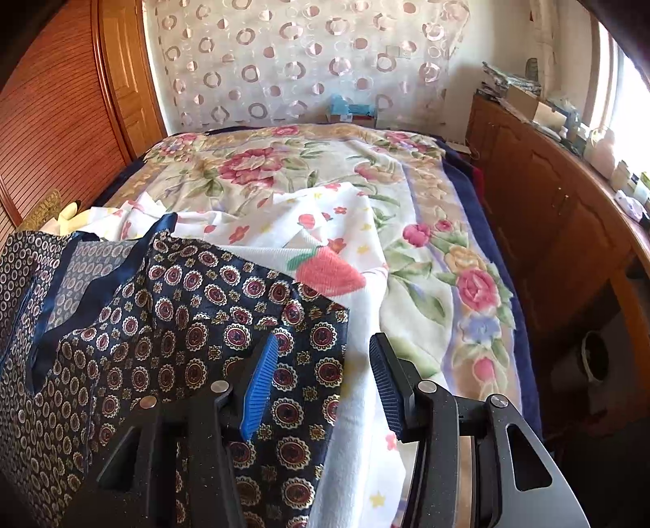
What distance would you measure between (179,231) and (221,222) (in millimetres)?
119

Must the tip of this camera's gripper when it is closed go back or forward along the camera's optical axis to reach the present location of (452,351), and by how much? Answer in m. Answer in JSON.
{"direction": "forward", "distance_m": 0.266}

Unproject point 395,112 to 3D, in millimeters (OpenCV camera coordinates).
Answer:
(482, -1119, 1416)

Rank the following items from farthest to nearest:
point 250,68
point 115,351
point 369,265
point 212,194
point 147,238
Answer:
point 250,68 → point 212,194 → point 369,265 → point 147,238 → point 115,351

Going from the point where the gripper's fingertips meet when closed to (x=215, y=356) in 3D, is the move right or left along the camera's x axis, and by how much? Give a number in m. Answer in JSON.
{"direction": "left", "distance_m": 0.057}

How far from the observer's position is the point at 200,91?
1.37 m

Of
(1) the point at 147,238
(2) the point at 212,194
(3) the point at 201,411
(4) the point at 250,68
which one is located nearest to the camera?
(3) the point at 201,411

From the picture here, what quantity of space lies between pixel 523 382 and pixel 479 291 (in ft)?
0.73

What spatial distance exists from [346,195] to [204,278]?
582 millimetres

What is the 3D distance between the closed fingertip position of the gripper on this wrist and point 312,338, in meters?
0.009

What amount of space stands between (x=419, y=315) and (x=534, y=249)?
33.60 inches

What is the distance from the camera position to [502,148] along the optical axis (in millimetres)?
999

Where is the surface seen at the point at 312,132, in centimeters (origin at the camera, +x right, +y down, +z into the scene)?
(-5.7, -63.1, 98.1)

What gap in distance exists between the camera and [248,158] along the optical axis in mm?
852

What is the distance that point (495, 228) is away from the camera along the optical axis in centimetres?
115.4

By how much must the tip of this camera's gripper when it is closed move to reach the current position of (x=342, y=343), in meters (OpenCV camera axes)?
(0.008, -0.001, 0.000)

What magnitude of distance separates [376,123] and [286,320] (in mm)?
1752

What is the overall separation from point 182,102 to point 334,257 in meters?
2.21

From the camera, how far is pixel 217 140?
1.00m

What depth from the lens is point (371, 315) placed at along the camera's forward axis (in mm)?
144

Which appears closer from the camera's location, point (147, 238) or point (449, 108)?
point (147, 238)

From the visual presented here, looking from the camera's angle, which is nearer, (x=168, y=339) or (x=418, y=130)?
(x=168, y=339)

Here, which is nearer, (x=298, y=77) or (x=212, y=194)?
(x=212, y=194)

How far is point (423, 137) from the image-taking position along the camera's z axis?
984 mm

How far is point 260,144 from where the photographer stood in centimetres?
93.1

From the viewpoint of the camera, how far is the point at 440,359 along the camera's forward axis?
38.8 centimetres

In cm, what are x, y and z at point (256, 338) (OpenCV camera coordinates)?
(-3.6, 3.2, 12.5)
